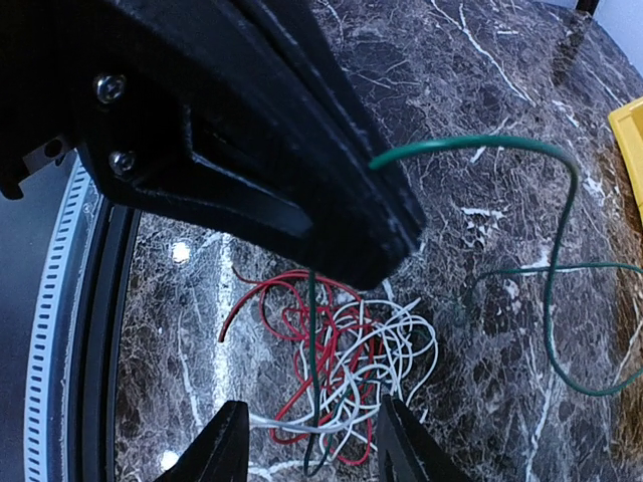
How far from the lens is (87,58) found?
0.05 meters

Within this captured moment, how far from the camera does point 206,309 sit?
10.43 inches

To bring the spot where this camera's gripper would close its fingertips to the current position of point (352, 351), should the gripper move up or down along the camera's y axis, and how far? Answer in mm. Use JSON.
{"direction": "down", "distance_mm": 28}

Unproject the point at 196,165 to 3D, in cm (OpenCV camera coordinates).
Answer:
(-2.6, -1.7, 7.4)

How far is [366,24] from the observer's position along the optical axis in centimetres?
39.9

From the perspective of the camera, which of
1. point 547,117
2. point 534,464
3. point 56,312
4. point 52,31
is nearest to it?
point 52,31

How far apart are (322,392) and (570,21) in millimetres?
670

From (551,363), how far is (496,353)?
5.1 centimetres

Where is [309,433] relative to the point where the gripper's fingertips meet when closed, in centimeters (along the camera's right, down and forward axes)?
(-0.2, 8.4, 12.6)

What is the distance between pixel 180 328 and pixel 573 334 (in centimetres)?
32.3

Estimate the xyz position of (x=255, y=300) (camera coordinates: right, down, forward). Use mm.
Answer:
(-44, 46, 264)

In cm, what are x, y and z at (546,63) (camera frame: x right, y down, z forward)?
(31.2, -23.8, 34.4)

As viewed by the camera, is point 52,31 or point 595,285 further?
point 595,285

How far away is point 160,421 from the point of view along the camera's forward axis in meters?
0.23

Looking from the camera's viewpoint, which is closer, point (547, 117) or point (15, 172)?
point (15, 172)

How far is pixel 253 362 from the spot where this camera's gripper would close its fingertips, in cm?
16.2

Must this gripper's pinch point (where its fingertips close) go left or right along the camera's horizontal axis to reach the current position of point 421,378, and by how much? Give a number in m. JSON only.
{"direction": "right", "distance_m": 0.078}

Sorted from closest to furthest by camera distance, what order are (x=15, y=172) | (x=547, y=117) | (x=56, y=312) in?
(x=15, y=172), (x=56, y=312), (x=547, y=117)

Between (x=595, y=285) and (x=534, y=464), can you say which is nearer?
(x=534, y=464)

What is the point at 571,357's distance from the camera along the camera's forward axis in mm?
211

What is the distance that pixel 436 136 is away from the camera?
1.011ft

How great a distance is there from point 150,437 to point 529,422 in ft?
0.97

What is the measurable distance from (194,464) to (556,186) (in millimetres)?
351

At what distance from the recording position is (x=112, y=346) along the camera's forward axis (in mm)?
260

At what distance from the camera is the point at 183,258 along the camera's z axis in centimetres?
28.6

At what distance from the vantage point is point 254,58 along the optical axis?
0.151 ft

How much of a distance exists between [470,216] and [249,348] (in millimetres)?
210
